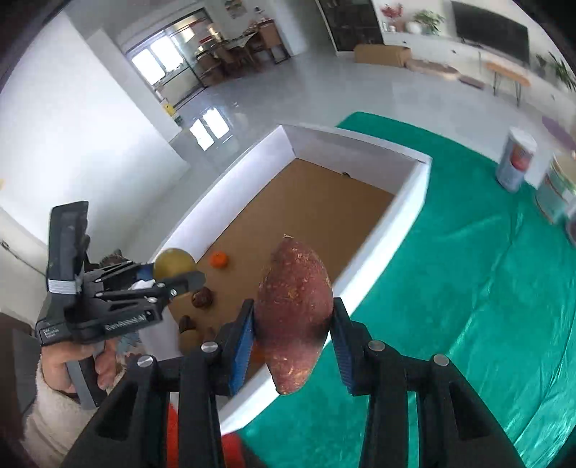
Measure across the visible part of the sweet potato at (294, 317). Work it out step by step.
Physical span ≈ 3.8 cm
Opposite edges: (254, 308), (329, 326)
Apparent span = √((329 - 254)² + (326 - 308)²) = 77 px
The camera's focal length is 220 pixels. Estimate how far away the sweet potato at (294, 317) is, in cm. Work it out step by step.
Distance = focal length · physical span / apparent span = 220 · 3.8 / 77 = 10.9 cm
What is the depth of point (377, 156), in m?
0.275
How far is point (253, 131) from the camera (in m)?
1.457
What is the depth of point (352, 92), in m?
1.366
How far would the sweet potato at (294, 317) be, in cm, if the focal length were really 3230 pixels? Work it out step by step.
Distance = focal length · physical span / apparent span = 3230 · 3.8 / 77 = 159.4 cm
